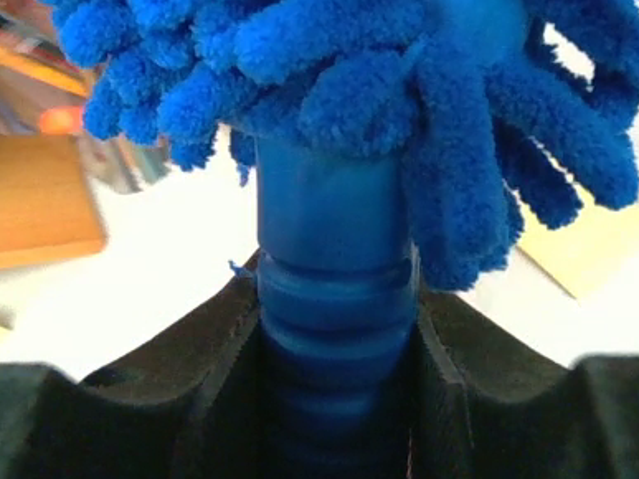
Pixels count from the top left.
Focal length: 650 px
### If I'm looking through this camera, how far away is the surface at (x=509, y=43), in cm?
Somewhere near 8.0 cm.

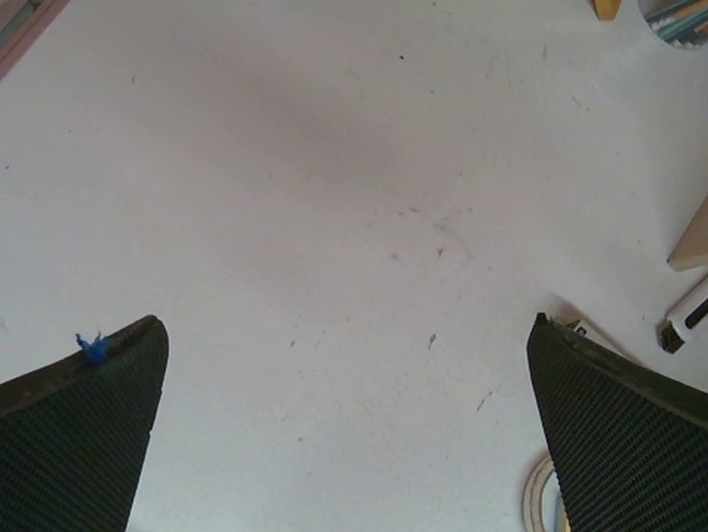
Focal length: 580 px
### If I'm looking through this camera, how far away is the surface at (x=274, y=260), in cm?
Somewhere near 38.5 cm.

